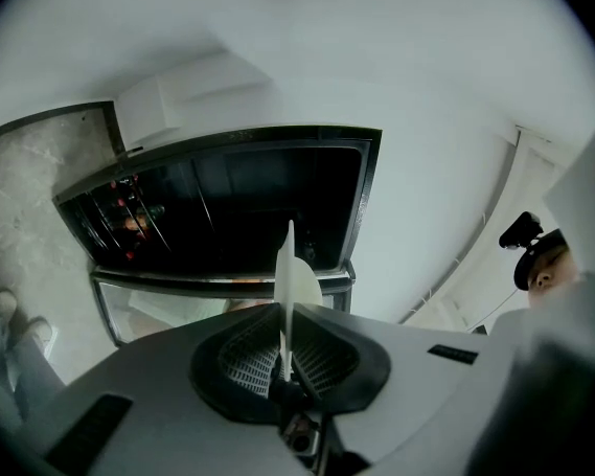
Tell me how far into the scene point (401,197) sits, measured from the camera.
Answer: Around 808 millimeters
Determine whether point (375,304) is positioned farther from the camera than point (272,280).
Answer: Yes
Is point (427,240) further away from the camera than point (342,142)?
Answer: Yes
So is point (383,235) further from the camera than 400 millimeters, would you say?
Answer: Yes
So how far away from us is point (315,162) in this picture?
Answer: Around 512 millimeters
